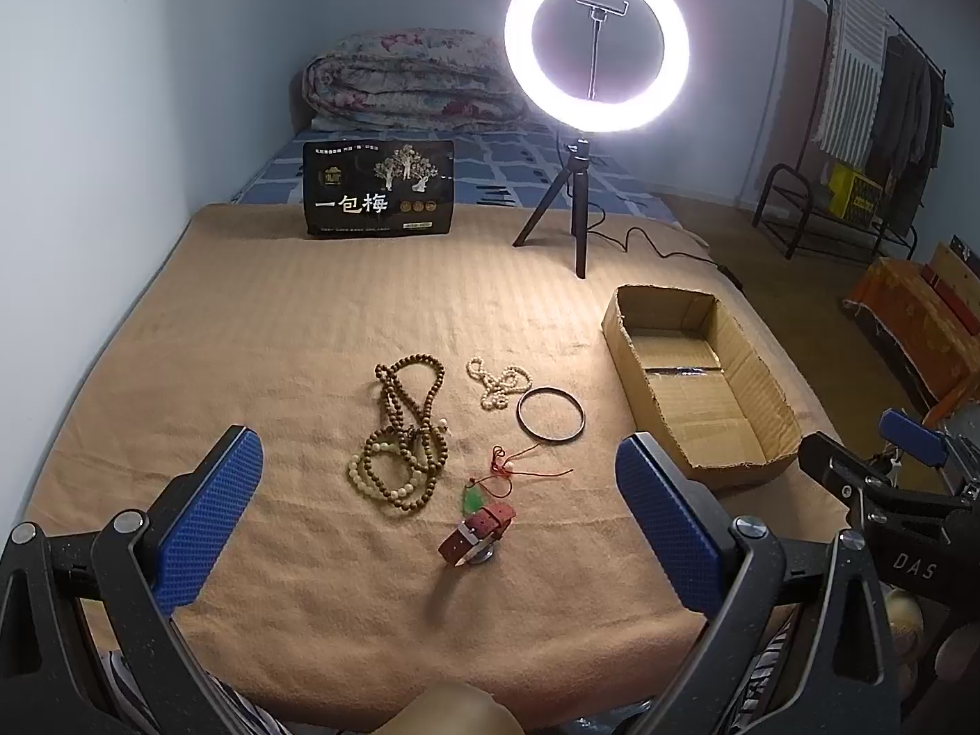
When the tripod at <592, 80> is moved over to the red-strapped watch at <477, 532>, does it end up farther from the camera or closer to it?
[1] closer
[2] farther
1
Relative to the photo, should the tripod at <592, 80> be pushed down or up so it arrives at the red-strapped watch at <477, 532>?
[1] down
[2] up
1
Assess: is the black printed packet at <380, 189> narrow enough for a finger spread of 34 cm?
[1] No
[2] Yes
2
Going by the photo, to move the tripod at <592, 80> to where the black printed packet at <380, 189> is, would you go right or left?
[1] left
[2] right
1
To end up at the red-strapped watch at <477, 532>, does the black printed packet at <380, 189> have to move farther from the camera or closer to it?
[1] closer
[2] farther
1
